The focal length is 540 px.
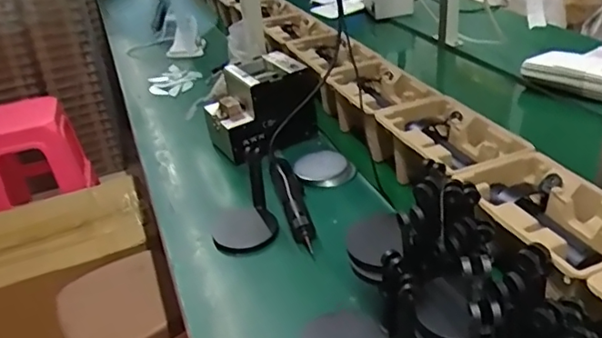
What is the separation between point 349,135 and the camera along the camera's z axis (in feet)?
3.716

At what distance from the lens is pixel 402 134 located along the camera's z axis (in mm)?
878

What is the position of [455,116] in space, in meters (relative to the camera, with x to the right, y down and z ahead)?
(0.255, -0.086, 0.900)

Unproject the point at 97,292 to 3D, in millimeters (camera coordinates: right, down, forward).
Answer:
(-445, 270, 1194)

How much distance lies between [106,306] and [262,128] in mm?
524

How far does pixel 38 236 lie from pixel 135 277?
1.488 ft

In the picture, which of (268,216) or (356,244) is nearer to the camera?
(356,244)

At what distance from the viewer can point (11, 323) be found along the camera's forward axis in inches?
53.71

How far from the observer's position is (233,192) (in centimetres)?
101.6

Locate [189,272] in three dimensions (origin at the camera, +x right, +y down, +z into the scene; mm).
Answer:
(-154, 142, 751)

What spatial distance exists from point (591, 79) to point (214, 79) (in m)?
0.828

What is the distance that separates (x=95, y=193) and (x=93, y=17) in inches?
47.23

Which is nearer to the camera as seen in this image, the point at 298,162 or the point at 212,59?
the point at 298,162

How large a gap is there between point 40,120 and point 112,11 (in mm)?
495

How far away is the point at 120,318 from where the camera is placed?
111.4cm

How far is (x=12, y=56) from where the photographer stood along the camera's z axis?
228.4 centimetres

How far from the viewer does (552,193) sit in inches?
27.24

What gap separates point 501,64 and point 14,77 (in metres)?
1.945

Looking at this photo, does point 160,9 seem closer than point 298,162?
No

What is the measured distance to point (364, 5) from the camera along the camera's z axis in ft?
5.902

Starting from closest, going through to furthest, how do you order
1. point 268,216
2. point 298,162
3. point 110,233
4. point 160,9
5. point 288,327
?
point 288,327
point 268,216
point 298,162
point 110,233
point 160,9

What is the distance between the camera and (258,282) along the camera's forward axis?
2.412 feet

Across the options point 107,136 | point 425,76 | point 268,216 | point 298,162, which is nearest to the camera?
point 268,216
